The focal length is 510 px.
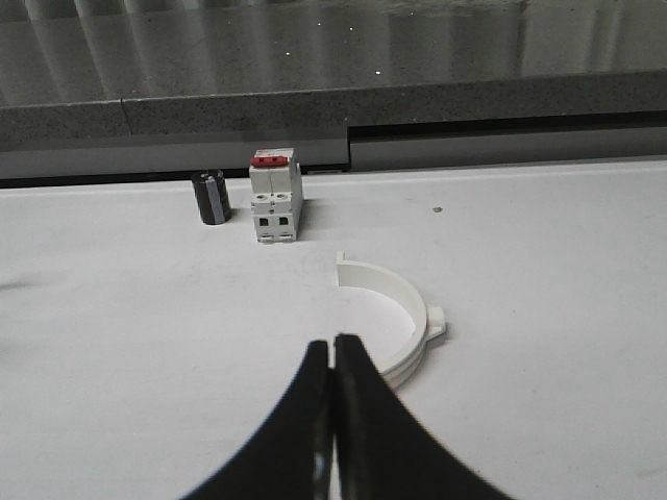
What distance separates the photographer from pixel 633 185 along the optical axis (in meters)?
0.497

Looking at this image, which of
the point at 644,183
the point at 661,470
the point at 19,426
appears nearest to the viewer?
the point at 661,470

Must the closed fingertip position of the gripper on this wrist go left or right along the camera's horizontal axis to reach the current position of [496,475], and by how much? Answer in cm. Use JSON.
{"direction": "right", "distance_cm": 8.1}

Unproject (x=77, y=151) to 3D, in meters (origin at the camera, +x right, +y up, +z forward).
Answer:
(-0.282, 0.096, 0.577)

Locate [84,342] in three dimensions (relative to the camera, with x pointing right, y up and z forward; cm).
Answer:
(-17.7, -7.5, 37.2)

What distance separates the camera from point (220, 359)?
0.345 m

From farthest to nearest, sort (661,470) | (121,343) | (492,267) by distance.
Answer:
(492,267), (121,343), (661,470)

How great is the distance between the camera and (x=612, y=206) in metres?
0.467

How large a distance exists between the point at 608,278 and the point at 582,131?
214 millimetres

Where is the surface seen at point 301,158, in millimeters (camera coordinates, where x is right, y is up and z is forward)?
(-32, 88, 572)

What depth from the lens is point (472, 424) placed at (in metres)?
0.288

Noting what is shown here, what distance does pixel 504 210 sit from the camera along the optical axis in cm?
47.6

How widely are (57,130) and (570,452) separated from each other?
0.545 meters

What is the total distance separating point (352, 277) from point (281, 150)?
0.469 ft

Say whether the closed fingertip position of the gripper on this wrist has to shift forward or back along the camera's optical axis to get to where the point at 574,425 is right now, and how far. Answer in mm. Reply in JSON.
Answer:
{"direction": "forward", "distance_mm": 165}

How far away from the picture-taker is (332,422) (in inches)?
3.47

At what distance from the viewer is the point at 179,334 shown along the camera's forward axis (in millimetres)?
370

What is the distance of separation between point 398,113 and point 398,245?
0.151 metres

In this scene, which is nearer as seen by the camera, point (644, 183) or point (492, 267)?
point (492, 267)

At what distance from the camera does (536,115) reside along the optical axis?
0.508m

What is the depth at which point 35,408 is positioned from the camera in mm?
323

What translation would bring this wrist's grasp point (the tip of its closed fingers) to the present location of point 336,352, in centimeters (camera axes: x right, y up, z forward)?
(-0.2, 0.8, -0.9)

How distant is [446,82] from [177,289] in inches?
12.37

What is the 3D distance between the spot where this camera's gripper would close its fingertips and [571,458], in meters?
0.209

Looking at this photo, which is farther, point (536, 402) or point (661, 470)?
point (536, 402)

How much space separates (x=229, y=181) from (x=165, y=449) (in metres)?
0.339

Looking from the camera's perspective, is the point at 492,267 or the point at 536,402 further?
the point at 492,267
